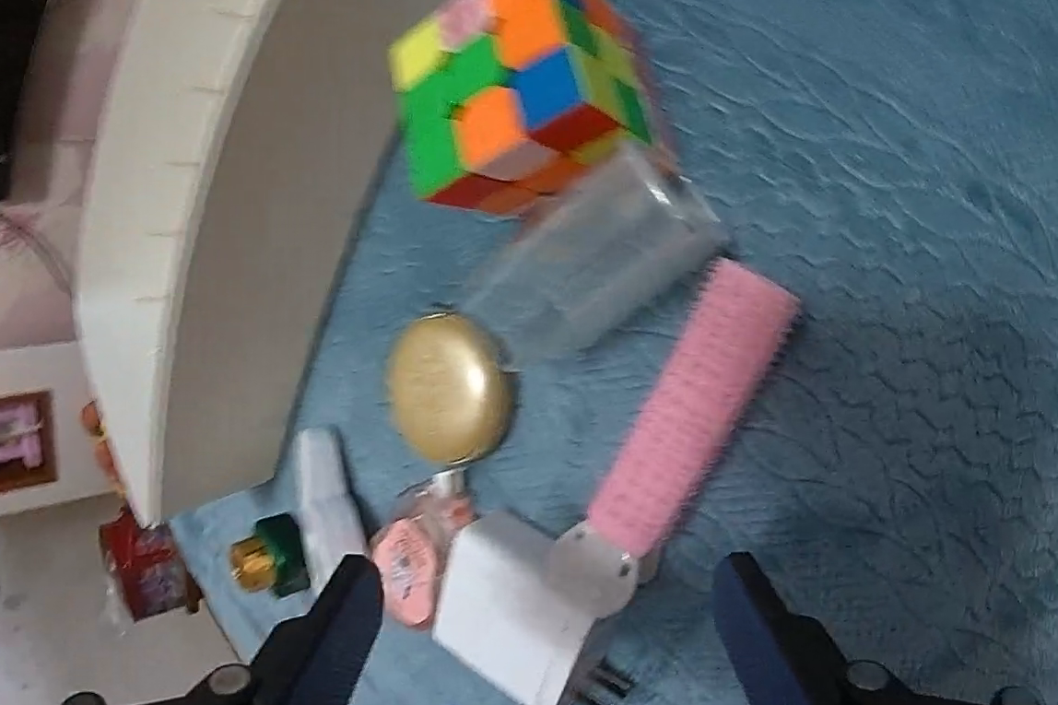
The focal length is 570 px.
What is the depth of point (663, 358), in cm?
15.6
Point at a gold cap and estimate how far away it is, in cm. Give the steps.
Position in the image: (449, 388)
Edges: (436, 314), (462, 463)
Size in pixels = √((462 - 436)² + (463 - 314)²) = 151 px
Physical size ≈ 5.1 cm
Depth = focal length × physical size / size in pixels = 570 × 5.1 / 151 = 19.3 cm
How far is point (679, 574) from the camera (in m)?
0.161
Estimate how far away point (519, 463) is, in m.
0.190
